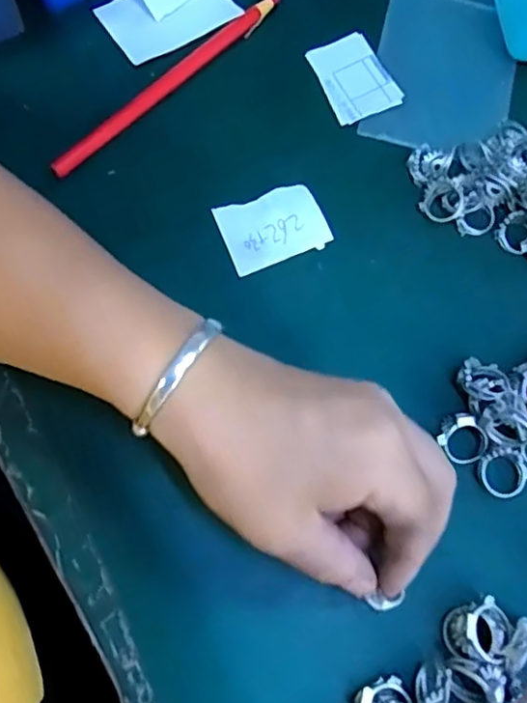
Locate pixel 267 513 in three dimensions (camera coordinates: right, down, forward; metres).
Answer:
(0.001, 0.055, 0.212)

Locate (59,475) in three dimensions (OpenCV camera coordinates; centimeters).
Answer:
(-9.0, 5.5, 27.0)

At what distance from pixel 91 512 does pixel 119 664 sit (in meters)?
0.06

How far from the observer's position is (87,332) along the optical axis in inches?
8.84

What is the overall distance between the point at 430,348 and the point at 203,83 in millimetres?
190

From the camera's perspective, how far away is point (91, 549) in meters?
0.26

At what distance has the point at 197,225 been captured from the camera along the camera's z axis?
31.2 cm

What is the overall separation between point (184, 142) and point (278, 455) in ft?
0.64

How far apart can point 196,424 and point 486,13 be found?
0.31 metres

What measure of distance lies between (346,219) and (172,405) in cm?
15.6

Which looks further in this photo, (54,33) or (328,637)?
(54,33)

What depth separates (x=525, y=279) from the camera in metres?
0.32

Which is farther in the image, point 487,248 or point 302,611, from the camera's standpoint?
point 487,248

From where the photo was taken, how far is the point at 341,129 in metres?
0.33

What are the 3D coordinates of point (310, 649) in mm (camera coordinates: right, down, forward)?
(19, 123, 259)

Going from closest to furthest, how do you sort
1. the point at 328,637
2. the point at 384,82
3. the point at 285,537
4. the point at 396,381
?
1. the point at 285,537
2. the point at 328,637
3. the point at 396,381
4. the point at 384,82

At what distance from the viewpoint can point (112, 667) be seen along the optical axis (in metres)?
0.25

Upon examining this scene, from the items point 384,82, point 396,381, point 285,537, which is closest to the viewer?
point 285,537

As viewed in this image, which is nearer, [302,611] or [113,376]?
[113,376]

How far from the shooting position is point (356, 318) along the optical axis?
0.998 feet

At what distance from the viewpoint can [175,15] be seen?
348mm

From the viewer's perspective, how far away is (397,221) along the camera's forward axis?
32.0 cm

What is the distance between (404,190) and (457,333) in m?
0.08
